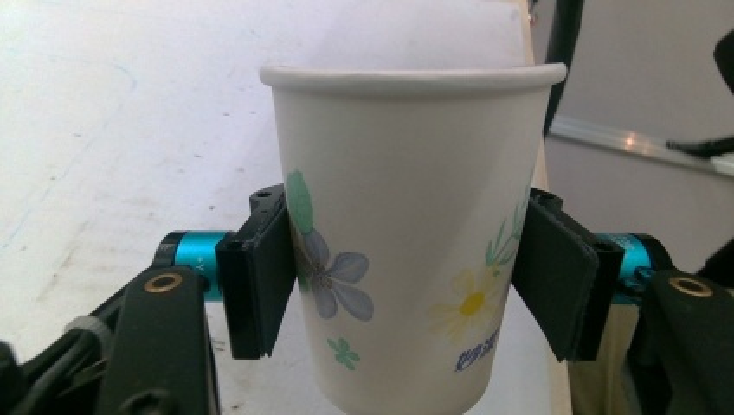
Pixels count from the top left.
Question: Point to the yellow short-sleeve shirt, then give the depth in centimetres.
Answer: no yellow short-sleeve shirt visible

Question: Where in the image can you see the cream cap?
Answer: not in the image

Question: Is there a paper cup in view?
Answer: yes

